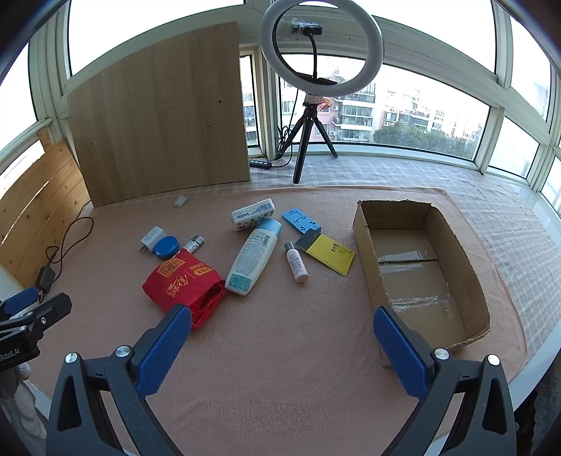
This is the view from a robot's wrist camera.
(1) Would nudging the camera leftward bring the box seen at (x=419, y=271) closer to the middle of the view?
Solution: No
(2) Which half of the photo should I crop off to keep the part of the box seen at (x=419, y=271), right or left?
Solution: Left
